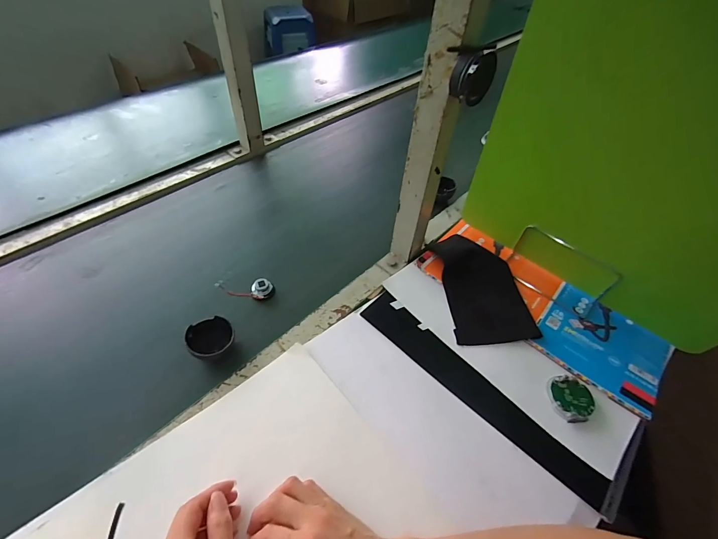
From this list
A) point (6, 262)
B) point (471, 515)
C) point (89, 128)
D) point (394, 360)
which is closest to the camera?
point (471, 515)

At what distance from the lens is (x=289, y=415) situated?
0.426 metres

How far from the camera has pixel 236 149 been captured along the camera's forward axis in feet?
2.585

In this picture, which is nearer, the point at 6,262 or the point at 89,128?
the point at 6,262

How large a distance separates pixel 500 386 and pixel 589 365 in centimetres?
13.9

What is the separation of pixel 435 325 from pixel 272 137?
60.8 centimetres

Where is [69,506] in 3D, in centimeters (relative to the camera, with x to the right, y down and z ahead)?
(-29.3, 23.9, 35.0)

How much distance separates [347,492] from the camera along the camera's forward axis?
1.265 ft

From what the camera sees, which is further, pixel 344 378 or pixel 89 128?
pixel 89 128

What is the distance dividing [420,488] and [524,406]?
170 millimetres

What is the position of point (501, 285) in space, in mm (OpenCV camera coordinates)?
(234, 27, 569)

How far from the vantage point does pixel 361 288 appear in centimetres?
55.9

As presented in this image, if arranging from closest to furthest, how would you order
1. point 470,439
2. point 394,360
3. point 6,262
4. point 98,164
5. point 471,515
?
point 471,515
point 470,439
point 394,360
point 6,262
point 98,164

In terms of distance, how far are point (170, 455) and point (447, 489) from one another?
31.1 cm

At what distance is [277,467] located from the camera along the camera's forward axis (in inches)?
15.39

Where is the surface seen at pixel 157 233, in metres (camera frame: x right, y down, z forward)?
(-0.369, -0.067, 0.634)

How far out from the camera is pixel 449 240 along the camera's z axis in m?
0.615

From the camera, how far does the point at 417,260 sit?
59.1 cm

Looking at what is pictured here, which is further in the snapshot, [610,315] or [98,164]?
[98,164]

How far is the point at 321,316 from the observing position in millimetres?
521

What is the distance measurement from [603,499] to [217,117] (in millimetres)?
1004

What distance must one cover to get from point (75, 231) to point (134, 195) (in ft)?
0.398

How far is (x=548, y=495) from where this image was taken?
384 millimetres
